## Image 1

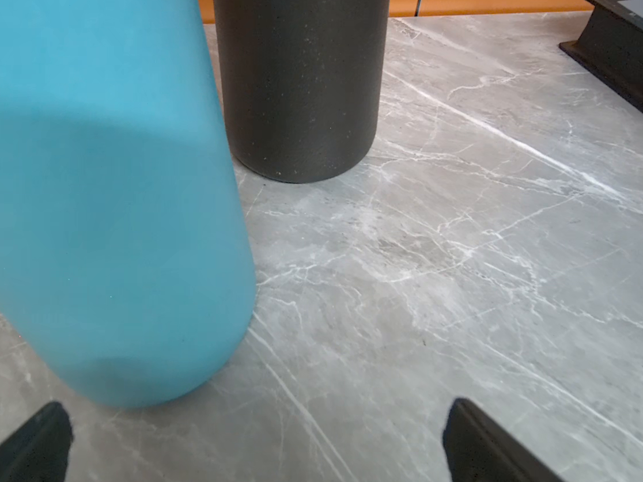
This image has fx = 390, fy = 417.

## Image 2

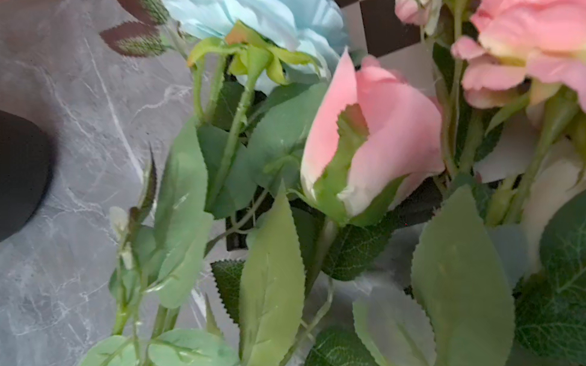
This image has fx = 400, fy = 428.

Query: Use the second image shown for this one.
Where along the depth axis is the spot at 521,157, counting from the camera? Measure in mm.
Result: 150
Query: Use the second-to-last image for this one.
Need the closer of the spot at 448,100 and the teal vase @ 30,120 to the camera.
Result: teal vase @ 30,120
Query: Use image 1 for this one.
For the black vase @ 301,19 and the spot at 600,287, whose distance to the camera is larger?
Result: spot at 600,287
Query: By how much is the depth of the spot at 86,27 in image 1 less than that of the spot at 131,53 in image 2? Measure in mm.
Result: 156
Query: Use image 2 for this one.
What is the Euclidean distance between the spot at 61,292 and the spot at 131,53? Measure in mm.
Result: 184
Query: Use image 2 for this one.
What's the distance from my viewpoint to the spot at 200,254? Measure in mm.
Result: 152
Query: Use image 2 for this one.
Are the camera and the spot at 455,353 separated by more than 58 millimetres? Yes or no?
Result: yes
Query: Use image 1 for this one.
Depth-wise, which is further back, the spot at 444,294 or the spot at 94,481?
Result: spot at 444,294
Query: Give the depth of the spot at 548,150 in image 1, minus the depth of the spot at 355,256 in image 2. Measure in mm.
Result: 96
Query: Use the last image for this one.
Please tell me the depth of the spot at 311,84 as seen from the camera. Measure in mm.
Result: 180
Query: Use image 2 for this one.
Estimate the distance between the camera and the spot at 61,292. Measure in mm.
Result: 315
